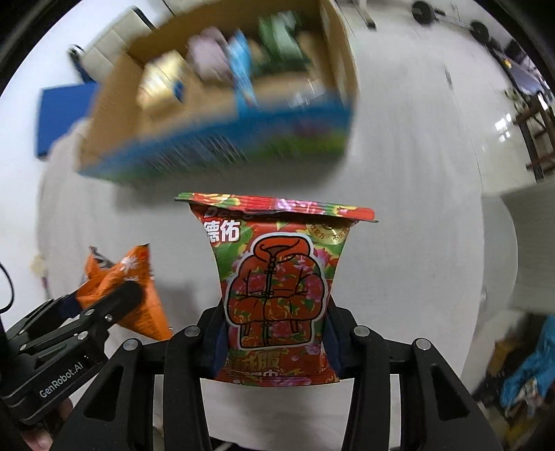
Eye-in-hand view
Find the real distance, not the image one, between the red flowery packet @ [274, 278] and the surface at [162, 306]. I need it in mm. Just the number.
236
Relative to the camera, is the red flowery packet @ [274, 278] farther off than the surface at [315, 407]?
no
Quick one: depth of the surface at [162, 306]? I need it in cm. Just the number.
25.0
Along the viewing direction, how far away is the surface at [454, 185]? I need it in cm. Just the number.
17.8
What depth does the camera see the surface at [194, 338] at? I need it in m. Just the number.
0.072
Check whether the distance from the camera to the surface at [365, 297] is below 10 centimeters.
no
